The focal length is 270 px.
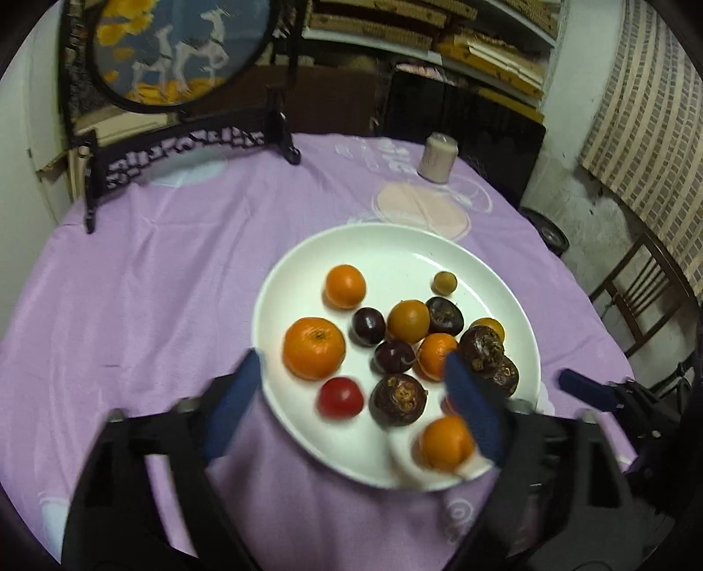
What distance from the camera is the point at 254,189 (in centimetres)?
36.3

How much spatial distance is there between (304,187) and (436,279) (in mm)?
244

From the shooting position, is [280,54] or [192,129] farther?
[280,54]

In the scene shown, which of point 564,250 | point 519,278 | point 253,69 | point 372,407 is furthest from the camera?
point 564,250

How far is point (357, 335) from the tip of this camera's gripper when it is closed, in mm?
79

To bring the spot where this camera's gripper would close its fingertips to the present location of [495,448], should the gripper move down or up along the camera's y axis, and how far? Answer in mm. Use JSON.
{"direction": "down", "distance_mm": 18}

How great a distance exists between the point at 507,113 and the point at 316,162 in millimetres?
1182

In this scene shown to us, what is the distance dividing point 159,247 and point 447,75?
1.405 metres

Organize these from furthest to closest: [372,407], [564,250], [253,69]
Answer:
1. [564,250]
2. [253,69]
3. [372,407]

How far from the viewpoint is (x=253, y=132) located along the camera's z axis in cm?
42.1

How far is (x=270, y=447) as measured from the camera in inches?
6.02

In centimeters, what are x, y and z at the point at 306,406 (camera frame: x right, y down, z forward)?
(-3.1, 8.7, 17.0)

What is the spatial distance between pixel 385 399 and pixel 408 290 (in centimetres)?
12.8

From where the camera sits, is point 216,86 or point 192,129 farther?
point 192,129

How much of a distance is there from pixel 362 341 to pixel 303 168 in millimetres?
350

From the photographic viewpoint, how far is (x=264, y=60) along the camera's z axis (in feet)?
2.592

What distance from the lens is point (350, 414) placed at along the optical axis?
6.26 inches

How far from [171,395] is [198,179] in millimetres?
352

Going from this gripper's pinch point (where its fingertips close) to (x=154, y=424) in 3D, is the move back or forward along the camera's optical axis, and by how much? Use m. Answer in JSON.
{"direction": "back", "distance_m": 0.070}

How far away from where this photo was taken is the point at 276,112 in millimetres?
405

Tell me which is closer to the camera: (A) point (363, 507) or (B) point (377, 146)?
(A) point (363, 507)

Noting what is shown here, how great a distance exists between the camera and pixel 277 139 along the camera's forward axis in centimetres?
44.7

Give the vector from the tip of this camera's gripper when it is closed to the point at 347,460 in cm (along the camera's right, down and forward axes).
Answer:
(-0.2, 7.5, 0.7)

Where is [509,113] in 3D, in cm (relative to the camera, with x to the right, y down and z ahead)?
(80.3, -83.9, 99.8)

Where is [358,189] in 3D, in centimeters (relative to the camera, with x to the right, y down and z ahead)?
(1.2, -14.3, 41.0)

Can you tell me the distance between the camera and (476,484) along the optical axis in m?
0.150

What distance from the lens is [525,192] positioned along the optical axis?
139.3 centimetres
